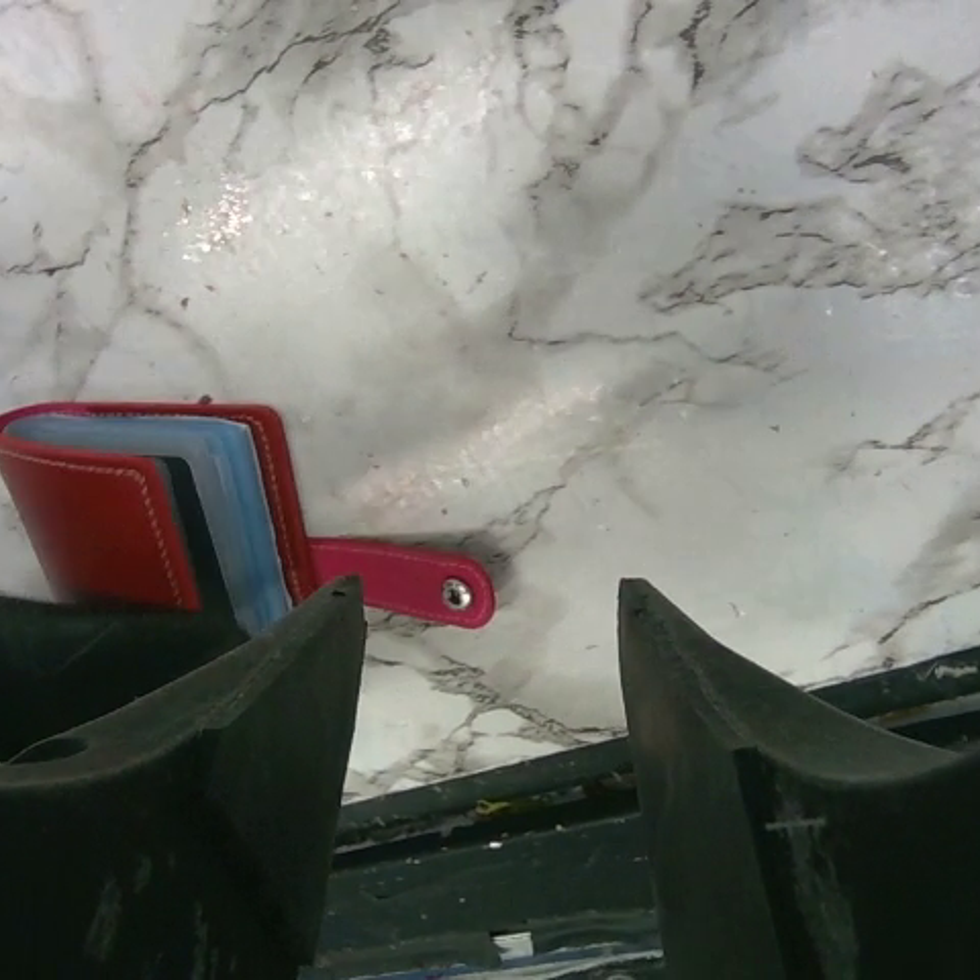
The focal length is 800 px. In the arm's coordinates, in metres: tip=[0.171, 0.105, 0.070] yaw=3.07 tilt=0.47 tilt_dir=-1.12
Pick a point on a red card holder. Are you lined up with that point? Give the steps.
Red card holder: pixel (94, 509)
Where the gripper would land: (557, 469)
Offset right in the image ≈ -0.108 m
Offset up in the image ≈ -0.004 m
Image right, in the arm's axes = (cos(yaw), sin(yaw)) = (cos(3.07), sin(3.07)) = (-0.997, 0.072)
Image up, in the arm's axes = (-sin(yaw), cos(yaw)) = (-0.072, -0.997)
Move = offset right × image right + offset up × image up = -0.108 × (-0.997, 0.072) + (-0.004) × (-0.072, -0.997) = (0.108, -0.004) m
Goal = tip + move = (0.171, 0.105) + (0.108, -0.004) = (0.279, 0.101) m
Length of the move = √(0.108² + (-0.004)²) = 0.108 m
Lined up (within 0.02 m)? 0.108 ≥ 0.02, so no
